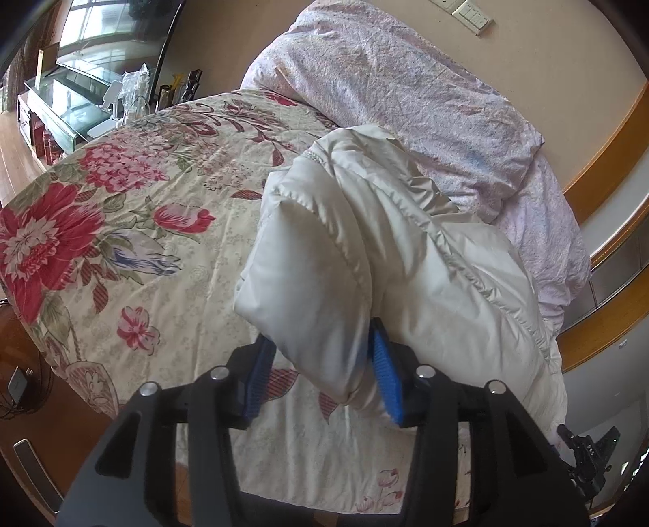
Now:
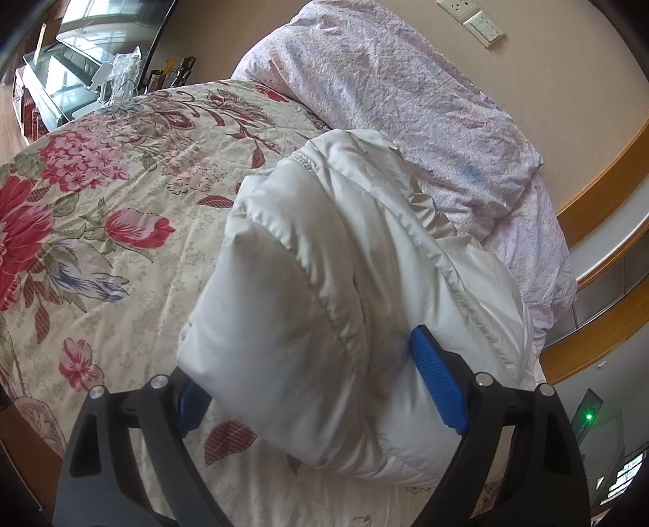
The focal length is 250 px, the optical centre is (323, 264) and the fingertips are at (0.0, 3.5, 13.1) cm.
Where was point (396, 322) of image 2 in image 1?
[393, 273]
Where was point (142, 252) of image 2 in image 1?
[189, 236]
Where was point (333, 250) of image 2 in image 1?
[342, 214]
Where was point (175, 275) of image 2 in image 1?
[219, 253]
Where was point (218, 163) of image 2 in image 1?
[244, 164]
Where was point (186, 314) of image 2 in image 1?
[232, 280]
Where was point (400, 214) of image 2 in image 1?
[392, 193]
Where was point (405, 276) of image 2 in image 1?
[397, 240]
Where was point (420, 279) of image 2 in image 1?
[411, 242]
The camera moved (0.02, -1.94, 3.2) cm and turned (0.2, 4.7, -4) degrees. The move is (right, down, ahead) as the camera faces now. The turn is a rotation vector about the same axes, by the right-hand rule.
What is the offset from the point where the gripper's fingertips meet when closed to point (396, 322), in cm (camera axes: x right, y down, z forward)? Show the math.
In image 1: (393, 273)
Lens distortion: small
With the camera's turn undone = (393, 273) rotated by (-0.2, -4.7, 4) degrees = (371, 278)
Disparity in y = 278 − 322 = -44 px
Pixels from centre = 278 − 264 = 14 px
Depth = (focal length × move down − pixels from centre × move ahead) ÷ disparity = (250 × (-1.94) − 14 × 3.2) ÷ (-44) = (-485 − 44.8) ÷ (-44) = -529.8 ÷ (-44) = 12.0 cm
Right of the camera ≈ 3.7 cm
Down from the camera ≈ 3.0 cm
Offset = (right, down, depth) − fingertips = (3.7, 3.0, 12.0) − (0.0, 3.5, 13.1) = (3.7, -0.5, -1.1) cm
Would closing now pinch that exact spot? maybe
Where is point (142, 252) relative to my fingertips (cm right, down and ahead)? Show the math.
In image 1: (189, 236)
Lens distortion: too large to triangulate
Estimated depth ≈ 11.8 cm
Right of the camera ≈ -10.6 cm
Down from the camera ≈ -0.7 cm
Offset = (right, down, depth) − fingertips = (-10.6, -0.7, 11.8) − (0.0, 3.5, 13.1) = (-10.6, -4.2, -1.3) cm
Would closing now pinch that exact spot? no
